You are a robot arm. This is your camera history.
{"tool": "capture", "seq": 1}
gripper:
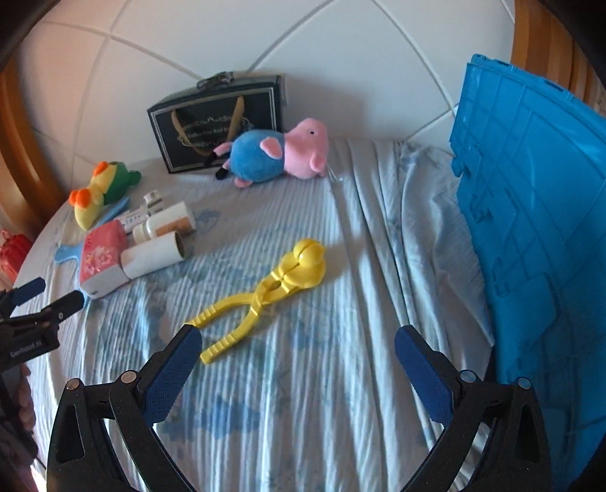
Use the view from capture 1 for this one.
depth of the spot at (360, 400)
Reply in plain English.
Somewhere near 20.2 cm.
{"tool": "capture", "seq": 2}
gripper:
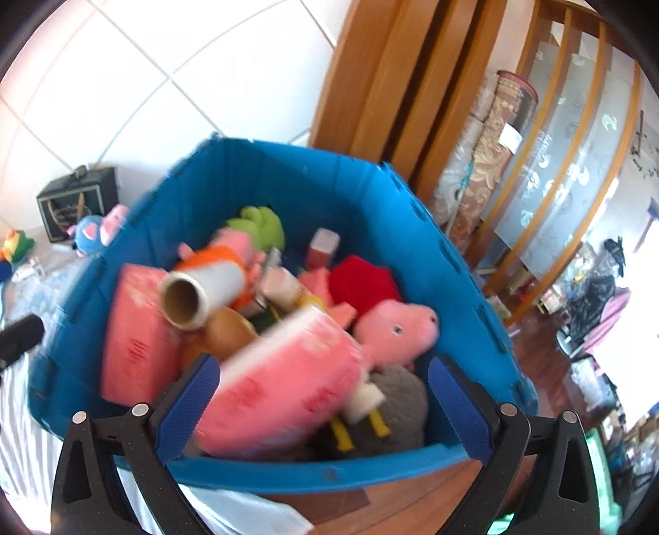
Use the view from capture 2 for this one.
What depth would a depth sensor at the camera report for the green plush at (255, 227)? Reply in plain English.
I'd say 47.5 cm.
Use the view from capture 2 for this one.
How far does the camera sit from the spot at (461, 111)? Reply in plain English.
Roughly 61.6 cm.
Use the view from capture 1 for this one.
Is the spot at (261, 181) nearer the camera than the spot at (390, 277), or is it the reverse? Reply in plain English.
The spot at (390, 277) sits closer.
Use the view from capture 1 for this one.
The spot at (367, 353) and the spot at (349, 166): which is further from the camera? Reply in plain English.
The spot at (349, 166) is the farther one.
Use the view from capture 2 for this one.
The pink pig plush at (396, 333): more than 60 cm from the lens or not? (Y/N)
N
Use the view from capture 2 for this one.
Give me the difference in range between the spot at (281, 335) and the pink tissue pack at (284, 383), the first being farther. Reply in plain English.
2.2 cm, approximately.
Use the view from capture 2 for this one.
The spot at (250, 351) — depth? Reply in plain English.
I'd say 15.5 cm.
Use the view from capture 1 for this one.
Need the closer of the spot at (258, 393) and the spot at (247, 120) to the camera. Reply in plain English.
Looks like the spot at (258, 393).
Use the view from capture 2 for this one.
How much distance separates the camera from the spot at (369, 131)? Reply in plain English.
Around 61.4 cm.
